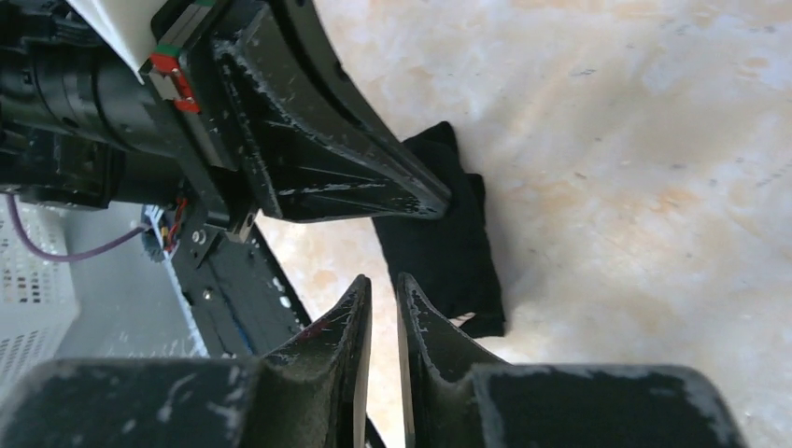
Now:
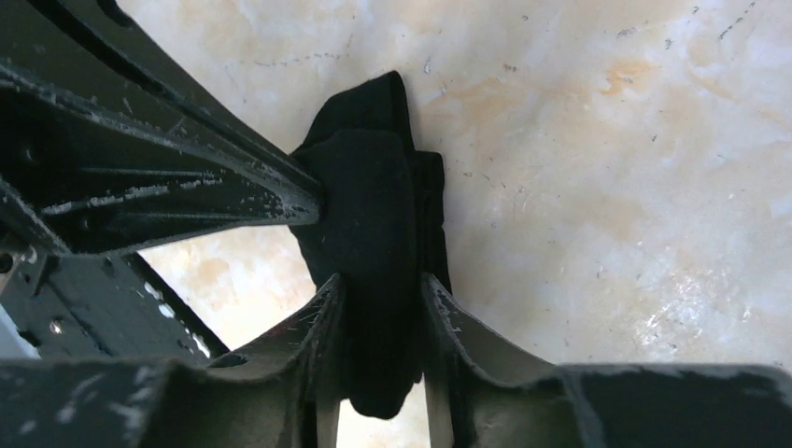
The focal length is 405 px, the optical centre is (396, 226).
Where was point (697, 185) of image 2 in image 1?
[720, 301]
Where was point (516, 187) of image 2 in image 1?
[569, 269]
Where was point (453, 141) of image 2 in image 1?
[524, 223]
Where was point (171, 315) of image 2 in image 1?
[288, 306]
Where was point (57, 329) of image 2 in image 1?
[207, 296]
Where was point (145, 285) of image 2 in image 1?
[273, 278]
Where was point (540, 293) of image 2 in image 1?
[573, 358]
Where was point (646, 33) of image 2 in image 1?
[695, 170]
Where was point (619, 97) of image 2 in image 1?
[665, 217]
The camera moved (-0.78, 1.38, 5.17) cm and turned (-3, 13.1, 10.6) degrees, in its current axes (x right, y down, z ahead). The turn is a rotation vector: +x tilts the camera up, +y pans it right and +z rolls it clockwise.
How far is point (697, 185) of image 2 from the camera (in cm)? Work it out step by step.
Same point in image 1: (720, 301)
Lens distortion: small
Without the rotation = (720, 301) rotated by (3, -13.1, -10.6) degrees = (594, 226)
Shift in x = 594 − 697 = -103 px
Pixels from centre = 594 − 396 = 198 px
Depth = (focal length × move right − pixels from centre × move ahead) ÷ shift = (405 × (-0.78) − 198 × 5.17) ÷ (-103) = (-315.9 − 1023.66) ÷ (-103) = -1339.56 ÷ (-103) = 13.0 cm
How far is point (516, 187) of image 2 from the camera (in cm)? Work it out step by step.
Same point in image 1: (569, 269)
Lens distortion: small
Without the rotation = (569, 269) rotated by (3, -13.1, -10.6) degrees = (470, 223)
Shift in x = 470 − 516 = -46 px
Pixels from centre = 470 − 396 = 74 px
Depth = (focal length × move right − pixels from centre × move ahead) ÷ shift = (405 × (-0.78) − 74 × 5.17) ÷ (-46) = (-315.9 − 382.58) ÷ (-46) = -698.48 ÷ (-46) = 15.2 cm
